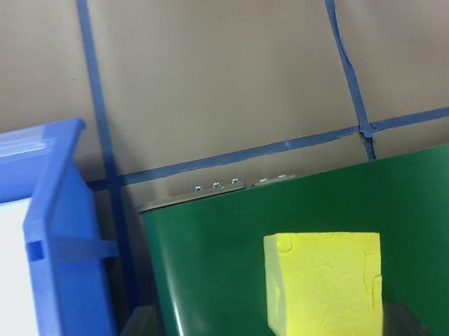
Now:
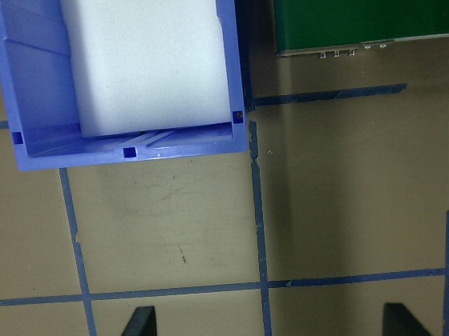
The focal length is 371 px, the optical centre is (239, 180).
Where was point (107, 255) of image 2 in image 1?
out of view
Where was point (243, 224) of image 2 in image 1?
out of view
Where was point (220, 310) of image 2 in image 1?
out of view
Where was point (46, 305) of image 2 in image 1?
out of view
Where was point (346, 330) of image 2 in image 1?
out of view
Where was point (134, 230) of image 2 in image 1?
out of view
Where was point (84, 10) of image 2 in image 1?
out of view
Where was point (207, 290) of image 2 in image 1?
out of view
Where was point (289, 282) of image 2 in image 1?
out of view
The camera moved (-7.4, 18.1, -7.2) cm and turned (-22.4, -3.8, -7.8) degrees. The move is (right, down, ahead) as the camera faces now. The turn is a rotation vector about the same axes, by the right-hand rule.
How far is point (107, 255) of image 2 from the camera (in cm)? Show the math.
Same point in image 1: out of view, so can't triangulate
Depth by eye ≈ 49.0 cm
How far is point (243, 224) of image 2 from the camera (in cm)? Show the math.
Same point in image 1: out of view, so can't triangulate
Depth by eye ≈ 47.4 cm
